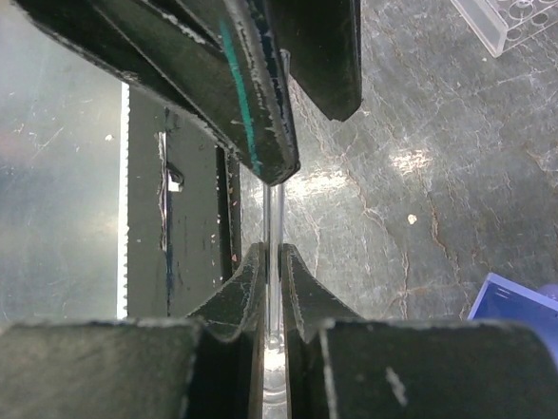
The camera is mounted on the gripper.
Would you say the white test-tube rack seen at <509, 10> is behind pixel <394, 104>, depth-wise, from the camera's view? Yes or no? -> No.
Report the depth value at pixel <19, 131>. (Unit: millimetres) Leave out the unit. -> 510
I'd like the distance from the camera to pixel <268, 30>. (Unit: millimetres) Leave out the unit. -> 80
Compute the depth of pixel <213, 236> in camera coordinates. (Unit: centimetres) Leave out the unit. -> 35.3
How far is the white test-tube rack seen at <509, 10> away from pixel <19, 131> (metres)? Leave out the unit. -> 0.580
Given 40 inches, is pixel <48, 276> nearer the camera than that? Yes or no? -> Yes.
